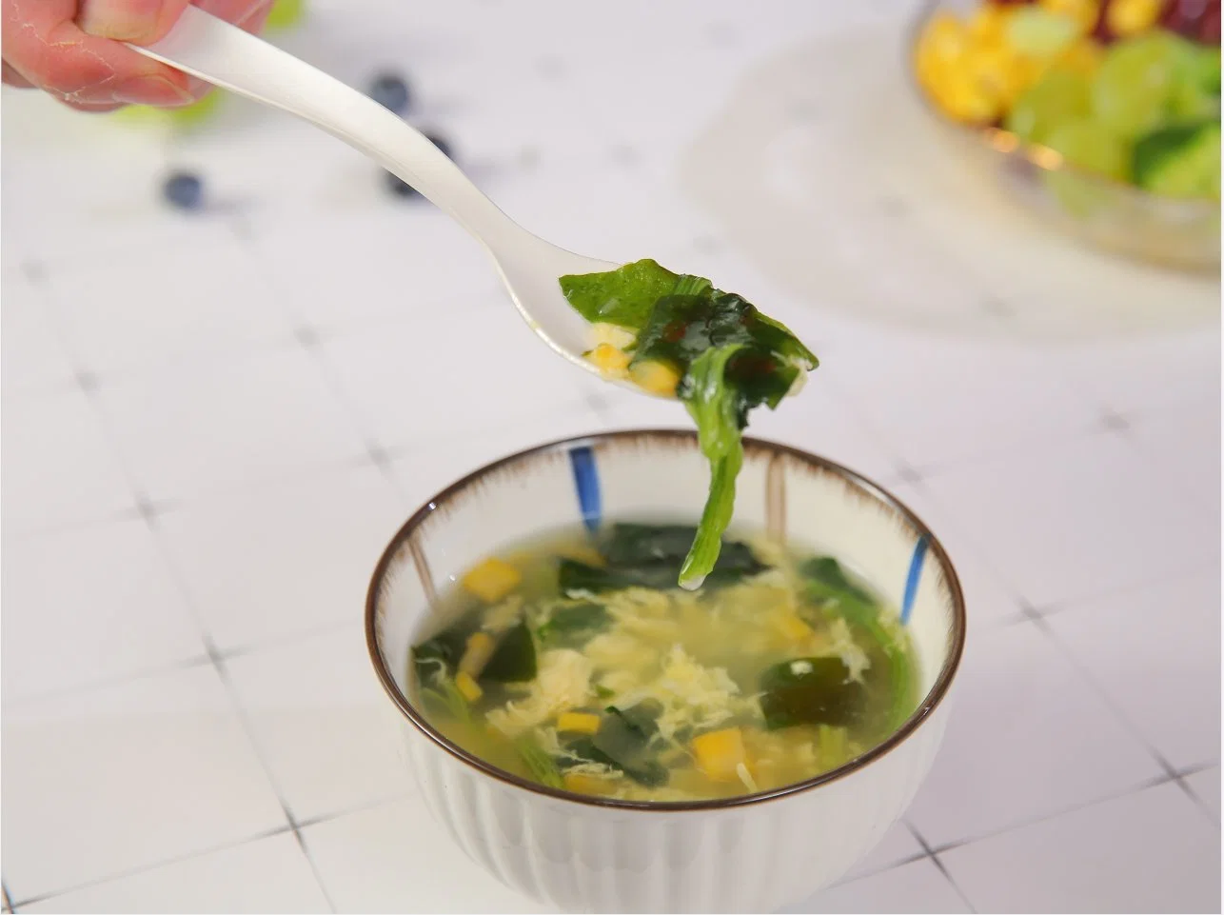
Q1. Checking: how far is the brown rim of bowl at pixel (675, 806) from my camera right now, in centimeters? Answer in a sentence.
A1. The range from the camera to the brown rim of bowl at pixel (675, 806) is 41.3 cm.

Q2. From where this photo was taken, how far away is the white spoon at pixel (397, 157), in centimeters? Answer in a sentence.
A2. Seen from the camera, the white spoon at pixel (397, 157) lies at a depth of 46.0 cm.

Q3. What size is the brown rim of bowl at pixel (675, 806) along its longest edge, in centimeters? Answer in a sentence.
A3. A ruler laid along the brown rim of bowl at pixel (675, 806) would read about 11.1 cm.

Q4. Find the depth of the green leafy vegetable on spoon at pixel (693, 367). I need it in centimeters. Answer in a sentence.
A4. The distance between the lens and the green leafy vegetable on spoon at pixel (693, 367) is 44.0 cm.

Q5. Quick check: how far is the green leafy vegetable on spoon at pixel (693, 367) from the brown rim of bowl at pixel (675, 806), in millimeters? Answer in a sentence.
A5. The distance separating the green leafy vegetable on spoon at pixel (693, 367) and the brown rim of bowl at pixel (675, 806) is roughly 82 mm.

